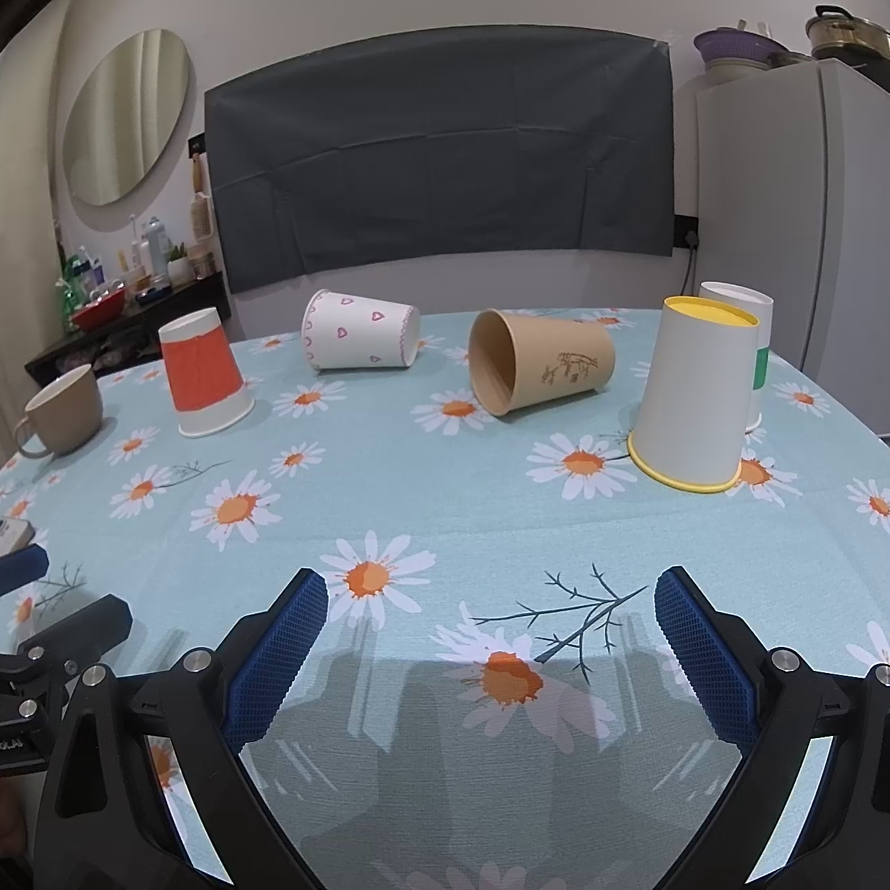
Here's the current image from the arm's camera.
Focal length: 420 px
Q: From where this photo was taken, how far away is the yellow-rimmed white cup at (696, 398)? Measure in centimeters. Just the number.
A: 18.9
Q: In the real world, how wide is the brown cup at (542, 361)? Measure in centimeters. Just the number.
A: 5.8
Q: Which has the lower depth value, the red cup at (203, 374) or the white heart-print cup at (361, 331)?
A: red cup
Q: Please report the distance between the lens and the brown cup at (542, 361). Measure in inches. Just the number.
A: 9.9
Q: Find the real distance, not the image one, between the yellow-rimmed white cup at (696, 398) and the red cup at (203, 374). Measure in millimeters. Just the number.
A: 333
